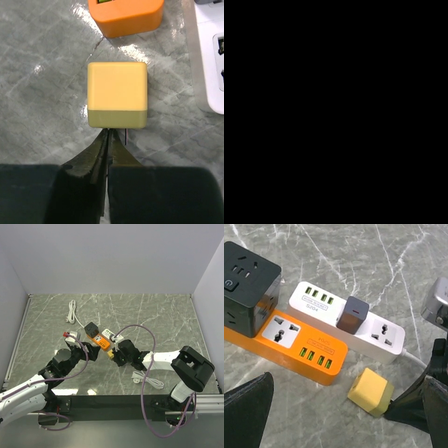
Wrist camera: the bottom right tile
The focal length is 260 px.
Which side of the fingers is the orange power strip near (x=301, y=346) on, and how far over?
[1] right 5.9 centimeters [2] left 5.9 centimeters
2
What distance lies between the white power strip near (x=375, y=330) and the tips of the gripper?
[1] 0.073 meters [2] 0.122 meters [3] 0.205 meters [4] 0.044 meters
3
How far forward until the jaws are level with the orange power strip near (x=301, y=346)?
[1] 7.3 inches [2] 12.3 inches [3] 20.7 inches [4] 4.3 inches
4
